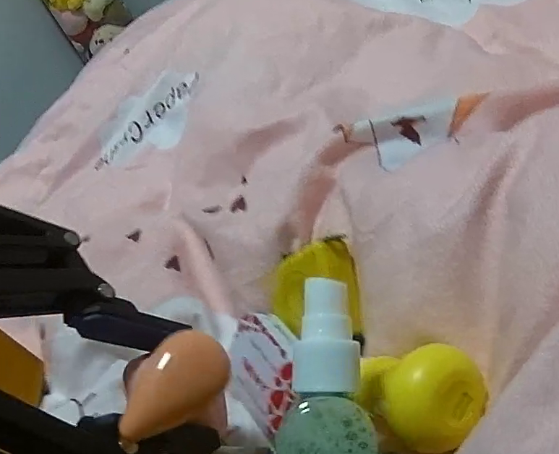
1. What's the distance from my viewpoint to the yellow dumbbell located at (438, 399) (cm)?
16.6 cm, roughly.
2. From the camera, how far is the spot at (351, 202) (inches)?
About 10.3 in from the camera.
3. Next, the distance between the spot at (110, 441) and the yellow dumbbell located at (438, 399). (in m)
0.108 m or so.
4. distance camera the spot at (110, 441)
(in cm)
Roughly 15.8 cm from the viewpoint.
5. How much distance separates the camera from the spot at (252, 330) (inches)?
Somewhere near 10.5 in.
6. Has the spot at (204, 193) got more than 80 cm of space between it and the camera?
No
